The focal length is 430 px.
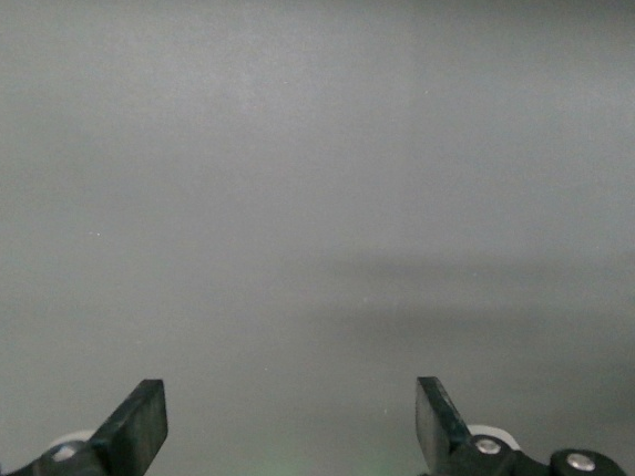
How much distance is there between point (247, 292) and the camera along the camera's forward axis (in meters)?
0.610

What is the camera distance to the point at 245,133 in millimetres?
569

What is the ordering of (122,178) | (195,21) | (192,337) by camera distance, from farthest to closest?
(192,337), (122,178), (195,21)

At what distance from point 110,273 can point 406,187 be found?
433mm

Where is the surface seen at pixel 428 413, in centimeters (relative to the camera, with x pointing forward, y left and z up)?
(13.2, -3.4, -5.5)

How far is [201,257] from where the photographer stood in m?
0.603

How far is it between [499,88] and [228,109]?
1.146 feet

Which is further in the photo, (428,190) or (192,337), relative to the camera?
(192,337)

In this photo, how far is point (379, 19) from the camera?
1.759 feet

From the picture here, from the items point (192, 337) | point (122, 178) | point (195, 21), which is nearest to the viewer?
point (195, 21)

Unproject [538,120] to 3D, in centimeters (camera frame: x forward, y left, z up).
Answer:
(55.3, -28.5, 15.3)

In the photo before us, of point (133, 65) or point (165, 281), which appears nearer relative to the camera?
point (133, 65)

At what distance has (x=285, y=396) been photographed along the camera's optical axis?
640mm

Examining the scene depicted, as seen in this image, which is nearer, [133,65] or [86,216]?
[133,65]

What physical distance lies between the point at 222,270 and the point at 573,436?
580 mm

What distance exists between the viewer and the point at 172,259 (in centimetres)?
60.5

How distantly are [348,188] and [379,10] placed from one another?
0.224 metres

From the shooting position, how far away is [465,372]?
0.622m

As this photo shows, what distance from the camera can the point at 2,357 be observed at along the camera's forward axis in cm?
64.3

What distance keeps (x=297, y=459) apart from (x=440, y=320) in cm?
31.2

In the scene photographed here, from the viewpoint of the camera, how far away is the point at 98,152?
580 millimetres

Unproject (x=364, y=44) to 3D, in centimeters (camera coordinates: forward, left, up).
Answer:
(54.3, -5.9, 24.4)

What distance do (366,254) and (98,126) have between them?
0.400 metres
